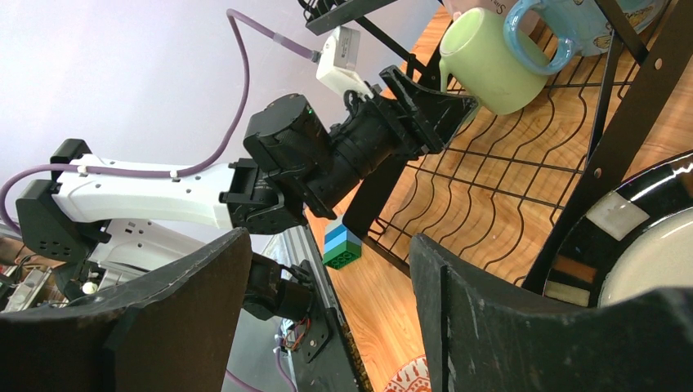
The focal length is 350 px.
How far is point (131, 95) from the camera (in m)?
0.674
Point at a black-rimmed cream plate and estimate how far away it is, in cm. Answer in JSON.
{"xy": [624, 256], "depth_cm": 23.7}
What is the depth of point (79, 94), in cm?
65.2
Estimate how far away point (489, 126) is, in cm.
45.8
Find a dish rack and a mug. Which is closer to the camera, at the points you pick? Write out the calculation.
Dish rack: pixel (480, 196), depth ≈ 42.2 cm
Mug: pixel (477, 59), depth ≈ 35.8 cm
Depths: 35.8 < 42.2
Closer: mug
